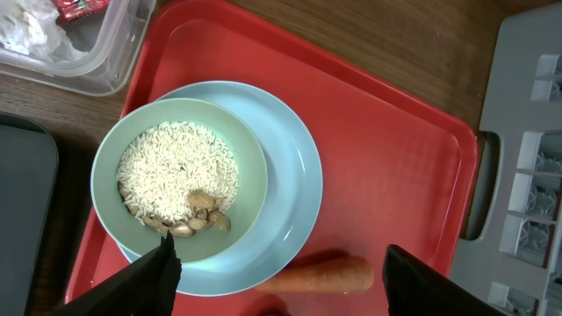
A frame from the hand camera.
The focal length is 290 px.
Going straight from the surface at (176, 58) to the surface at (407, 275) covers 23 centimetres.
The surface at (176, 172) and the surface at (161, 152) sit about 2 centimetres from each other.
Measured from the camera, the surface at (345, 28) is 30 centimetres away.
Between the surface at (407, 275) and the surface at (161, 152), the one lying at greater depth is the surface at (161, 152).
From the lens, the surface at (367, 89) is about 31 centimetres away.
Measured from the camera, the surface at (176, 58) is 24 centimetres away.
